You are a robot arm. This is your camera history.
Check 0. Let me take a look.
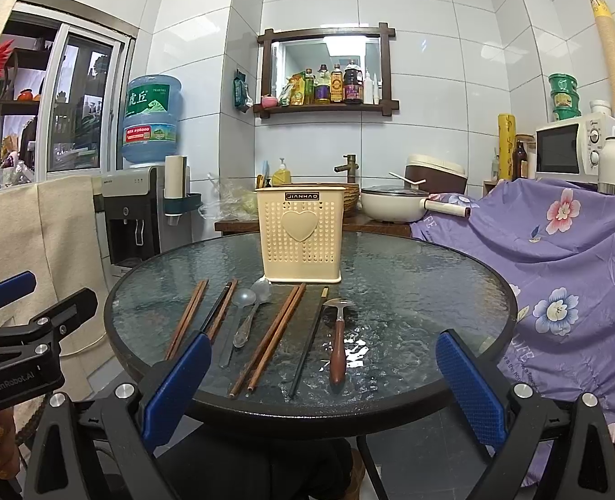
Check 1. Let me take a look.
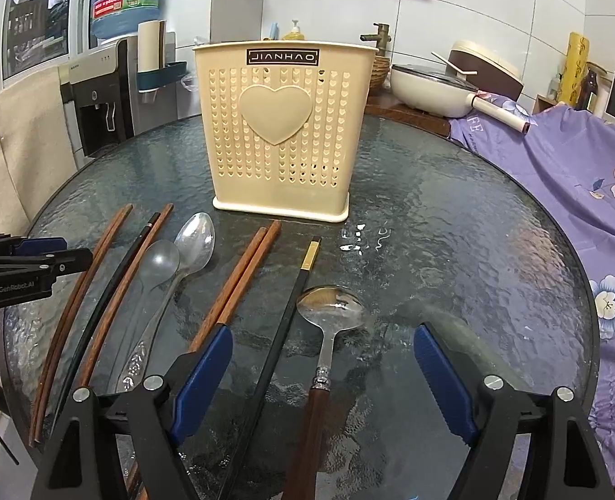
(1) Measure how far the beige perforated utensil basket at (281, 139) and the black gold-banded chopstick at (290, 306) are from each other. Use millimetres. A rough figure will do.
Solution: 128 millimeters
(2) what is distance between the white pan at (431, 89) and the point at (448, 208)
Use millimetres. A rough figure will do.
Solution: 534 millimeters
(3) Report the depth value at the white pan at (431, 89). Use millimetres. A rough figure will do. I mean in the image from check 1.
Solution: 616 millimeters
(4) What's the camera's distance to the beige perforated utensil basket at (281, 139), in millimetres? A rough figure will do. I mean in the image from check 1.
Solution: 209 millimeters
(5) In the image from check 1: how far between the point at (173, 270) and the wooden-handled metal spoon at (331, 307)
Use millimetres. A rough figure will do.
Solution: 117 millimeters
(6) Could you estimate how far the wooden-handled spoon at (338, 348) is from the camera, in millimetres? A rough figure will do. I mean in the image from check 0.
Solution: 256 millimeters
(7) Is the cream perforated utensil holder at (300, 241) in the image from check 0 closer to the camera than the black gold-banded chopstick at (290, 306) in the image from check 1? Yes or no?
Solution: no
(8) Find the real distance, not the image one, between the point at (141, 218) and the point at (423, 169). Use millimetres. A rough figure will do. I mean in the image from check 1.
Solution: 373 millimeters
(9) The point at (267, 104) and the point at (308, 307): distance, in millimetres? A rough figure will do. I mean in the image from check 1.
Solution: 150 millimeters
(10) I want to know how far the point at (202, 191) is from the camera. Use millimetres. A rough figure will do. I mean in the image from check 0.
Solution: 1173 millimeters
